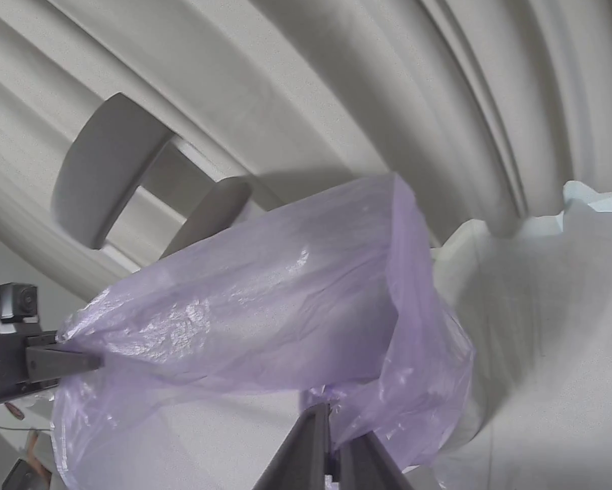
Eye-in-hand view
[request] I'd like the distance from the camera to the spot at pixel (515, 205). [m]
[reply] 0.422 m
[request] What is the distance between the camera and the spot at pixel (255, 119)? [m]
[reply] 0.485 m
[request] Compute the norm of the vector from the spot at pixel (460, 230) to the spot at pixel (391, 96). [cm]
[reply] 36.9 cm
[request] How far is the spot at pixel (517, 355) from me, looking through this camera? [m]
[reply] 0.332 m
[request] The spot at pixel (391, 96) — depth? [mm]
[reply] 379 mm
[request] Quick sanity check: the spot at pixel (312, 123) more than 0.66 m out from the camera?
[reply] nope
